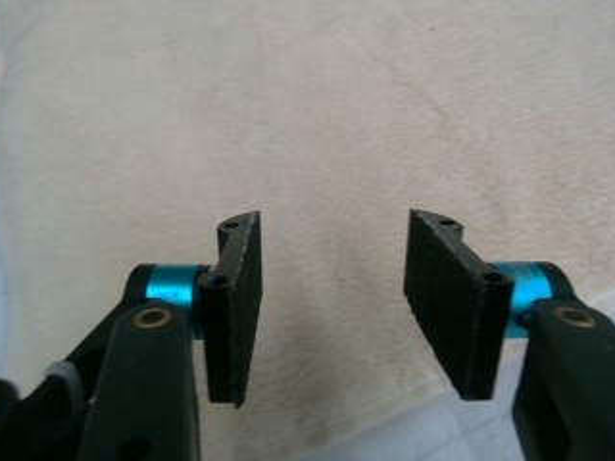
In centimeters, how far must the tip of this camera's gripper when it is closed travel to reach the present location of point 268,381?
4.3

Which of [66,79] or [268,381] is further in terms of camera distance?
[66,79]

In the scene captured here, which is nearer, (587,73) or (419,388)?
(419,388)

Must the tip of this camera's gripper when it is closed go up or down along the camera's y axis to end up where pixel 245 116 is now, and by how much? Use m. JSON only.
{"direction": "up", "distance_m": 0.055}

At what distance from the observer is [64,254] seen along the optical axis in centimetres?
14.4

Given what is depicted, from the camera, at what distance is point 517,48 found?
20.2cm

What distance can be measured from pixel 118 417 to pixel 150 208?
0.384 feet

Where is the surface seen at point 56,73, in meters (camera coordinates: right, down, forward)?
(-0.119, -0.074, 0.192)

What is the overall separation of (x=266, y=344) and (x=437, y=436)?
5.5 cm

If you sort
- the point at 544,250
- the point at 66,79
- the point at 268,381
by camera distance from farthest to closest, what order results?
1. the point at 66,79
2. the point at 544,250
3. the point at 268,381

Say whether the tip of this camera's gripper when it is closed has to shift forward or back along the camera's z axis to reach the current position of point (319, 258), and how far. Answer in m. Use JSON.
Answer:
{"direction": "forward", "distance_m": 0.032}

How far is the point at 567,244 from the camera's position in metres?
0.149

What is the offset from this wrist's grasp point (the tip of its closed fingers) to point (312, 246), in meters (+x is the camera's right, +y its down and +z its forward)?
(-0.003, -0.001, 0.034)

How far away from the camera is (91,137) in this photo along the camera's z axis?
0.172 meters

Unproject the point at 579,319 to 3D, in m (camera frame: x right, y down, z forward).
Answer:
(0.045, 0.015, 0.070)

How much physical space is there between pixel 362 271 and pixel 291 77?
0.101 metres

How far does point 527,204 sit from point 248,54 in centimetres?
13.9

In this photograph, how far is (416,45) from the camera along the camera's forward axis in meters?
0.203

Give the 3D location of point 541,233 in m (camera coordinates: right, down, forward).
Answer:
(0.083, 0.001, 0.151)

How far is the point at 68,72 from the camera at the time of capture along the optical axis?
192mm

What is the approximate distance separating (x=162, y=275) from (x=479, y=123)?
150 millimetres

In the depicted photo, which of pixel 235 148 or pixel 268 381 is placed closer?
pixel 268 381

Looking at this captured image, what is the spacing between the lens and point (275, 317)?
134mm

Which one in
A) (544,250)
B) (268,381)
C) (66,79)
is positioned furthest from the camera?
(66,79)

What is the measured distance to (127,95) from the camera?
7.28 inches

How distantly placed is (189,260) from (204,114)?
71mm

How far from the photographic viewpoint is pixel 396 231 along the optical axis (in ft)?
0.494
